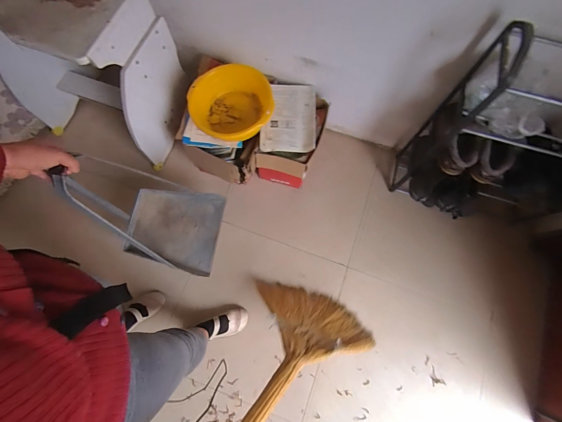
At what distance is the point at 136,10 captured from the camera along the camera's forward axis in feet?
2.771

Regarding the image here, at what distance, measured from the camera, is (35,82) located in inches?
51.65

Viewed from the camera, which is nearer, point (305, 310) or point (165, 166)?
point (305, 310)

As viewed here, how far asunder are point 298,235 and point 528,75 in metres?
0.951

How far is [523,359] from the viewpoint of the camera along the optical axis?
1.167 m

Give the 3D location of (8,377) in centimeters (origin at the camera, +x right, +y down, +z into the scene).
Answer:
(-18.5, 11.2, 19.5)

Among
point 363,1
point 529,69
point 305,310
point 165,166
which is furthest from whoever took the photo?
point 165,166

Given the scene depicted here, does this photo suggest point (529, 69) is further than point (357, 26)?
No

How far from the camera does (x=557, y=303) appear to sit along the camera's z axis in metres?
1.128

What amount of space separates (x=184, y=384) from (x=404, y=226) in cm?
110.7

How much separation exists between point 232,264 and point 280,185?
1.378 feet

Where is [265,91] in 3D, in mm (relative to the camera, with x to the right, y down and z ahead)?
(-60, -456, 1100)

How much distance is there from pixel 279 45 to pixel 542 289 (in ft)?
4.759

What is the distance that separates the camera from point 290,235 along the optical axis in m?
1.365

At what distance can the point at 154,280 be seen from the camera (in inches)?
49.12

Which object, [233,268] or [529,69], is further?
[233,268]

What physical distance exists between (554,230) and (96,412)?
156.2cm

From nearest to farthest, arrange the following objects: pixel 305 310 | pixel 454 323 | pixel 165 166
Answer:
pixel 305 310
pixel 454 323
pixel 165 166

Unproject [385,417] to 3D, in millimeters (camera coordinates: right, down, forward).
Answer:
(390, 765, 1068)

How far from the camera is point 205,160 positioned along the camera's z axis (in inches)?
45.64

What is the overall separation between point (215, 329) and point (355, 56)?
1.131 meters

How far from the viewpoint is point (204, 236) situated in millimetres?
1107

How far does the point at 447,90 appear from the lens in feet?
3.347
